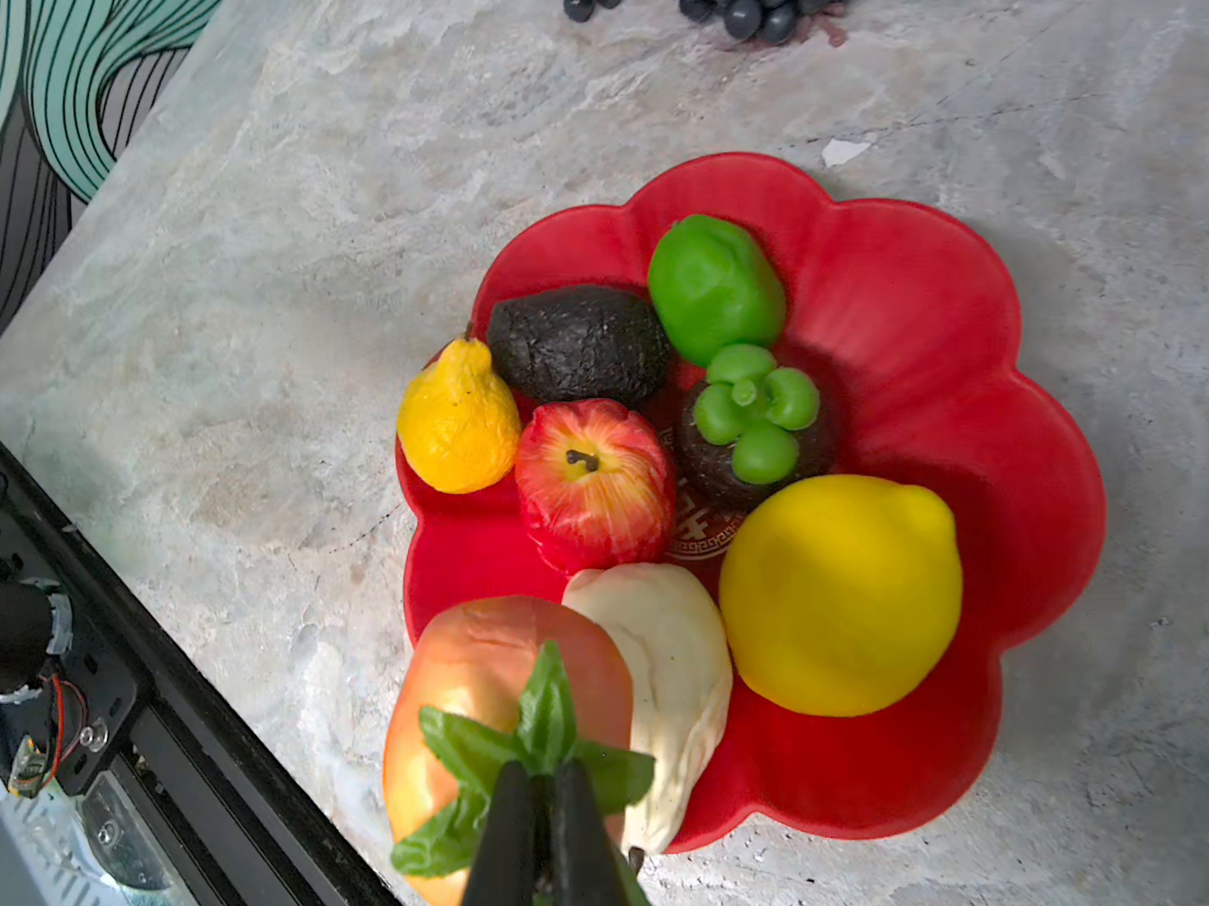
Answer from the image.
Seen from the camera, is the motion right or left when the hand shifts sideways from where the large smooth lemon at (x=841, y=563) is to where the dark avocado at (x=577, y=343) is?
Left
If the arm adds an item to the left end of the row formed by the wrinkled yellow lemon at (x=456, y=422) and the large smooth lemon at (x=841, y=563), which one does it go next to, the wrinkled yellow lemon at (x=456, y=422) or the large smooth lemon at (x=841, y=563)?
The wrinkled yellow lemon
